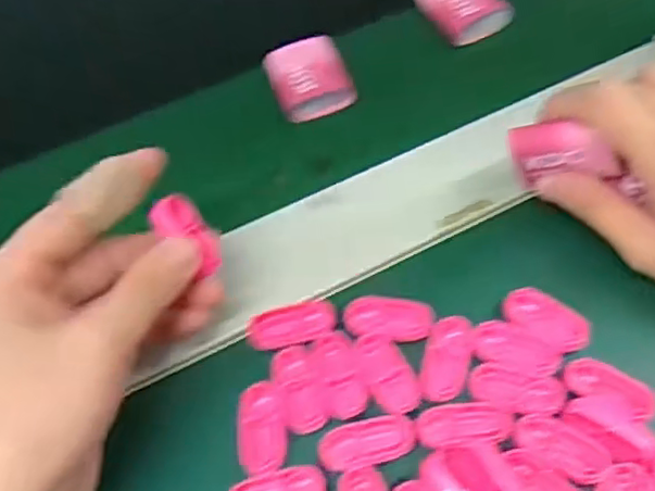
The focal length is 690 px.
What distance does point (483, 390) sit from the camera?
262 mm

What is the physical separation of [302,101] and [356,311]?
0.123 metres

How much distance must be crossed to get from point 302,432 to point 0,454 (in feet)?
0.335

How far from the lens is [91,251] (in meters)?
0.266

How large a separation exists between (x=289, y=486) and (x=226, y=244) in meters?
0.108

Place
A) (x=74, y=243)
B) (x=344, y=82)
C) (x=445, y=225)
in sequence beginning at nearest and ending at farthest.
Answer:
(x=74, y=243), (x=445, y=225), (x=344, y=82)

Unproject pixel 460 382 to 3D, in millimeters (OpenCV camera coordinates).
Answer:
(51, 53, 265)

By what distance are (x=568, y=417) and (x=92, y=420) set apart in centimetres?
16.5

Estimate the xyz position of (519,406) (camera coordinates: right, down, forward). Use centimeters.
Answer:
(7.2, 6.1, 25.6)

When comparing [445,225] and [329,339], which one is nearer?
[329,339]

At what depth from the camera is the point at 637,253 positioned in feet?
0.899

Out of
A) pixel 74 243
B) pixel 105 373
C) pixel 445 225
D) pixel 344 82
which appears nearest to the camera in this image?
pixel 105 373

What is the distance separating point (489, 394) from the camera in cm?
26.1

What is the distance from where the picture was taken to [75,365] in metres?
0.216

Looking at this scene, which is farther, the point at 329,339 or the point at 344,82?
the point at 344,82

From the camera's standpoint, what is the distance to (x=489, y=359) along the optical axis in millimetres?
269

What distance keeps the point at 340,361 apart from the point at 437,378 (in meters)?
0.039

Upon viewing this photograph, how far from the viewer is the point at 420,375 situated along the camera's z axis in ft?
0.880

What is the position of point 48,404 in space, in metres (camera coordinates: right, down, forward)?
(-0.082, 0.047, 0.211)

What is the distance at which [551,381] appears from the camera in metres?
0.260

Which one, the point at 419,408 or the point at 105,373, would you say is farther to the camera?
the point at 419,408

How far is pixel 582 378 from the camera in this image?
259 millimetres
